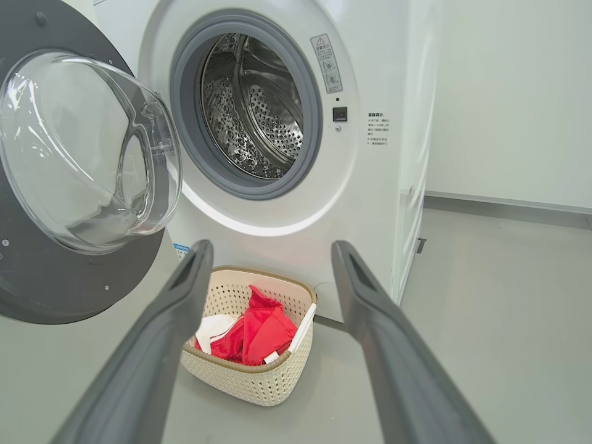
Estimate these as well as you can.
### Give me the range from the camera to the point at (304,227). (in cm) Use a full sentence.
Seen from the camera, the point at (304,227) lies at a depth of 57.6 cm.

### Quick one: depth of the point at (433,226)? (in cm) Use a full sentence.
From the lens, the point at (433,226) is about 102.3 cm away.

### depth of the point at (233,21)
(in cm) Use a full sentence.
The z-distance from the camera to the point at (233,21) is 45.7 cm.

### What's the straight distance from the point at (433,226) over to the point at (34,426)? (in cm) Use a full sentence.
A string stretched from the point at (433,226) to the point at (34,426) would measure 115.0 cm.

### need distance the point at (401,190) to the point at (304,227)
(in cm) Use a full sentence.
Measured in 3D, the distance from the point at (401,190) to the point at (304,227) is 17.8 cm.

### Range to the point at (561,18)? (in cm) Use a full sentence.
The distance from the camera to the point at (561,18) comes out to 71.2 cm.

